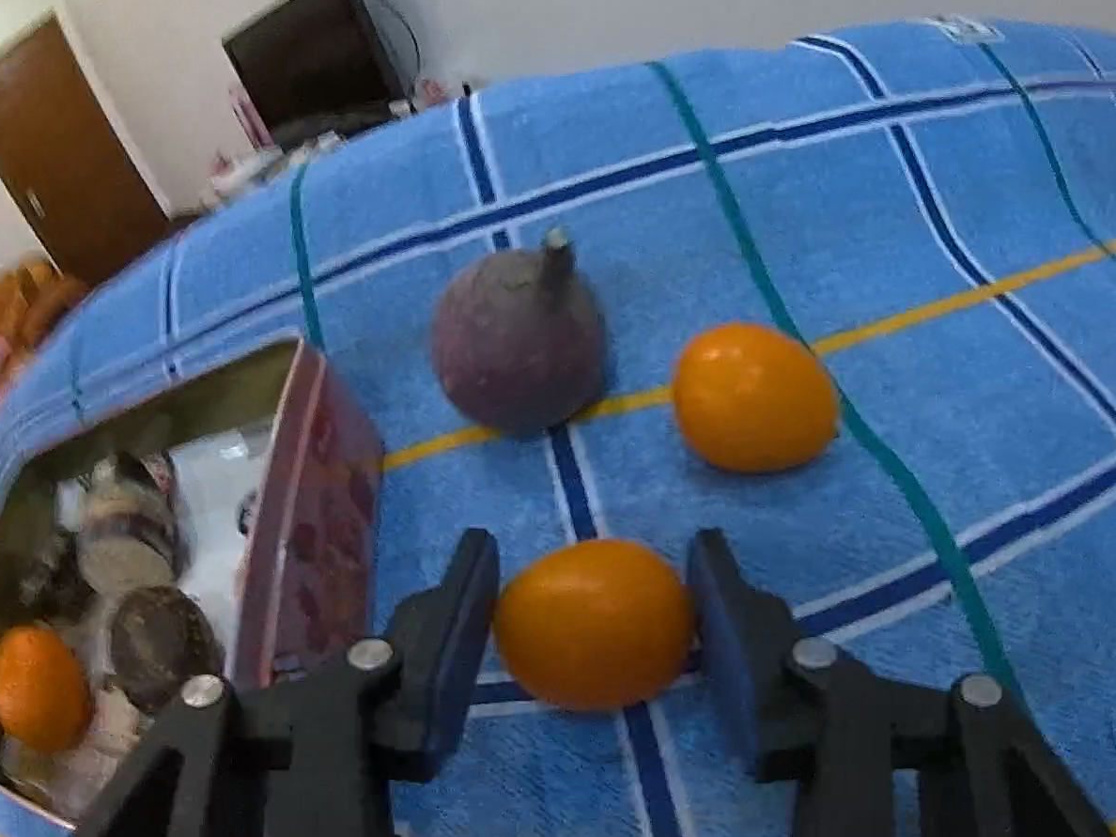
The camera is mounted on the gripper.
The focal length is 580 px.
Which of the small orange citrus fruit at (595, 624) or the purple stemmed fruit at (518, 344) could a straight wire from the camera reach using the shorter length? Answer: the small orange citrus fruit
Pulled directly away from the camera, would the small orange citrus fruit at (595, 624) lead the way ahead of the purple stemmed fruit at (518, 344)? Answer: no
